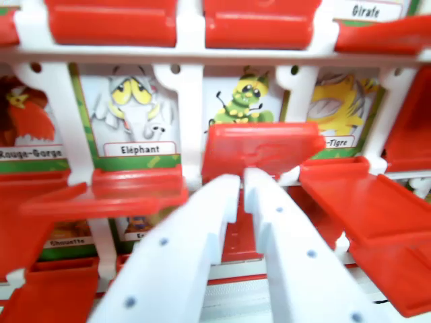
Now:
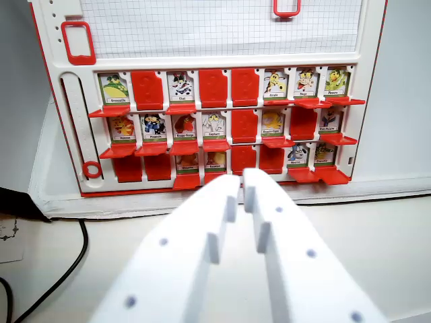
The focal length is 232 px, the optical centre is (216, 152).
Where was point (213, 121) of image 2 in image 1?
[131, 105]
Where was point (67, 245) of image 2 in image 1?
out of view
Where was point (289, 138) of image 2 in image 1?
[381, 168]
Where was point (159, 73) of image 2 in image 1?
out of view
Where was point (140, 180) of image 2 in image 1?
out of view
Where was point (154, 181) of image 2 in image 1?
out of view
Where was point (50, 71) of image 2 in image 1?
out of view
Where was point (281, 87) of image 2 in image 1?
out of view
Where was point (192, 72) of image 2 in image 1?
out of view
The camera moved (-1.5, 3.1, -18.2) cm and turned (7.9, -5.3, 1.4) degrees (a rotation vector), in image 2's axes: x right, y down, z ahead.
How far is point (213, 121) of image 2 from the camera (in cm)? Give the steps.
Match in image 1: (131, 105)
Lens distortion: small
Corrected for the turn = (131, 105) rotated by (-7.9, 5.3, -1.4) degrees = (155, 140)
Parallax in x = 155 - 213 = -58 px
Pixels from centre = 155 - 216 = -61 px
Depth = (focal length * move right - pixels from centre * move ahead) / parallax = (232 * (-1.5) - (-61) * (-18.2)) / (-58) = (-348 - 1110.2) / (-58) = -1458.2 / (-58) = 25.1 cm
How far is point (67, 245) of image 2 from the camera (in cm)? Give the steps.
Match in image 1: out of view, so can't triangulate
Estimated depth: about 26.3 cm
